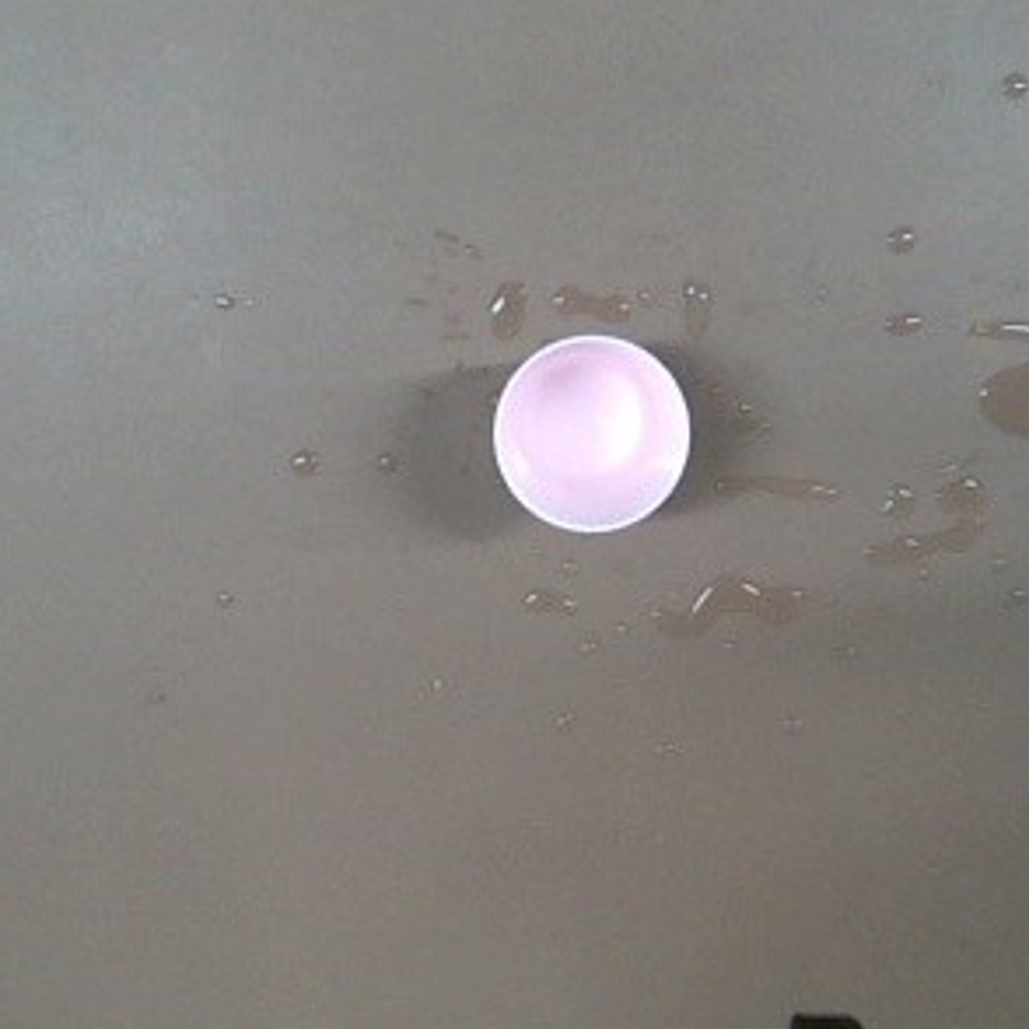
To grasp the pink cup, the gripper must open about eight centimetres.
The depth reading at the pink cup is fifty-eight centimetres.
